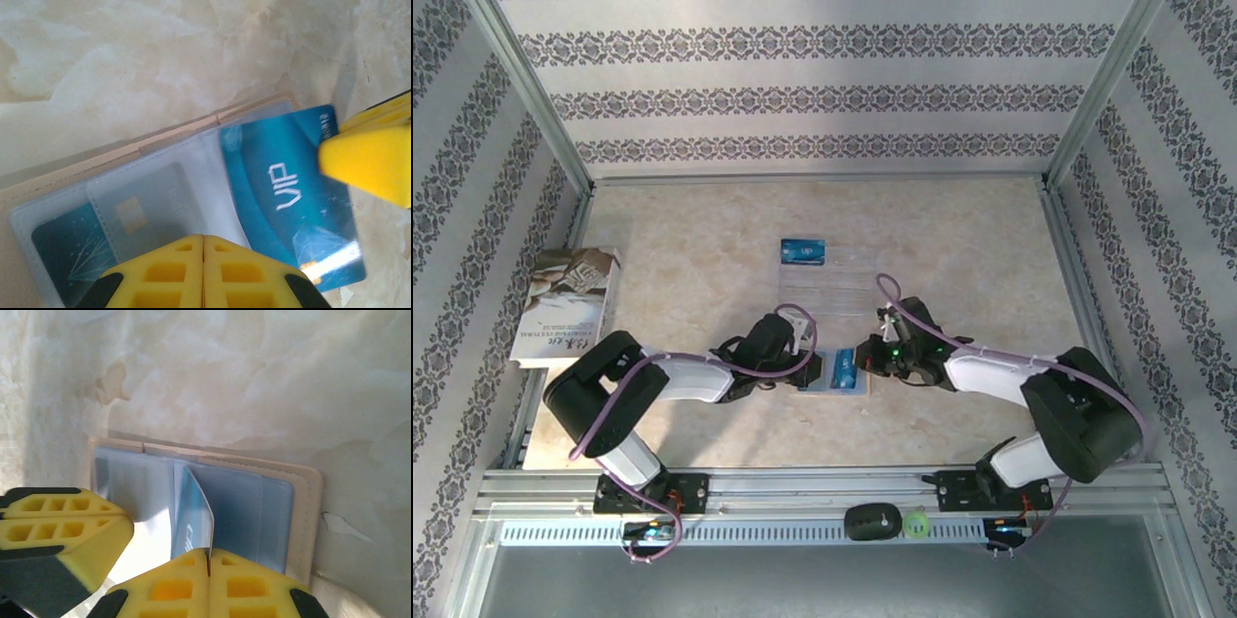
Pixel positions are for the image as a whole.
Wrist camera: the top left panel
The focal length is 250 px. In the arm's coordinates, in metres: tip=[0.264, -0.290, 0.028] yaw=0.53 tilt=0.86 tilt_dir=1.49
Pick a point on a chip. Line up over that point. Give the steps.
Chip: at (138, 205)
Spot straight below the gripper: (183, 243)
Error right in the image ≈ -0.021 m
Error up in the image ≈ 0.015 m
Image right, in the arm's axes = (cos(yaw), sin(yaw)) = (cos(0.53), sin(0.53)) = (0.863, 0.506)
Image up, in the arm's axes = (-sin(yaw), cos(yaw)) = (-0.506, 0.863)
Move = error right * image right + error up * image up = -0.021 * (0.863, 0.506) + 0.015 * (-0.506, 0.863) = (-0.026, 0.002) m
Target = tip + move = (0.264, -0.290) + (-0.026, 0.002) = (0.238, -0.288) m
Distance to move = sqrt((-0.026)^2 + 0.002^2) = 0.026 m
Lined up before moving (within 0.02 m)? 0.026 >= 0.02, so no
